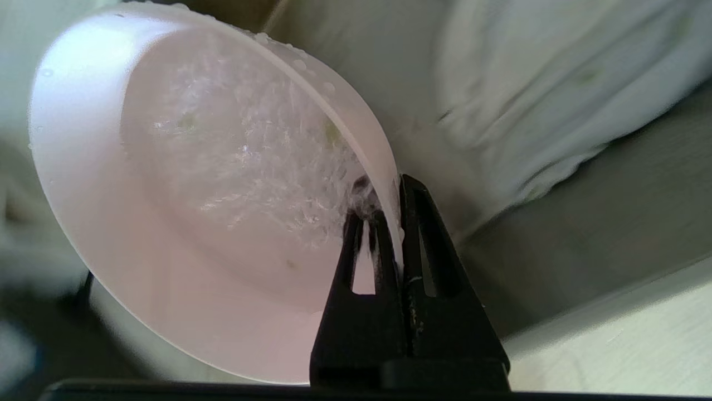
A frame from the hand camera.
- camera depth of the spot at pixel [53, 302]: 41.0 cm
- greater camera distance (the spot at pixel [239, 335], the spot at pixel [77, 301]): The spot at pixel [77, 301]
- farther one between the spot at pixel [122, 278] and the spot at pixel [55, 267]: The spot at pixel [55, 267]
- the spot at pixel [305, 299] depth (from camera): 19.7 cm
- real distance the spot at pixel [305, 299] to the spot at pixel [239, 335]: 3.8 cm
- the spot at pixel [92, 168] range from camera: 16.5 cm
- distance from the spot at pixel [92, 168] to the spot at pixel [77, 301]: 35.8 cm
